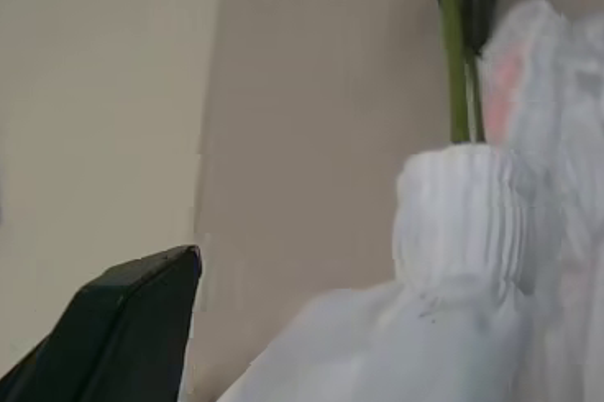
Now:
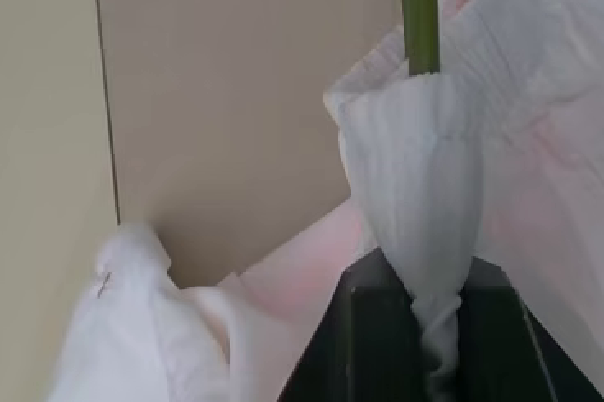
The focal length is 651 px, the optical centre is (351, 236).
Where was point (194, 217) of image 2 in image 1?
[234, 379]
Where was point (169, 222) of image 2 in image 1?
[216, 381]
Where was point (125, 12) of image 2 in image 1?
[215, 226]
